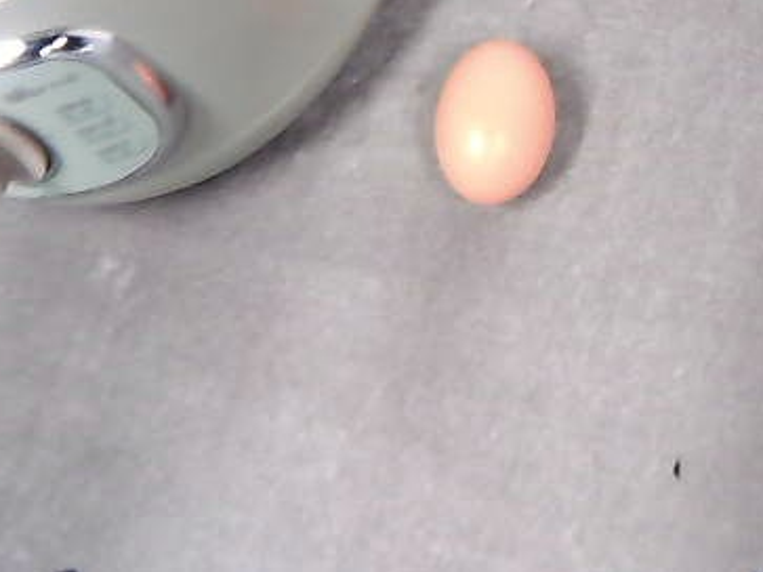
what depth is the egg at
329 mm
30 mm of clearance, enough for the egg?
no
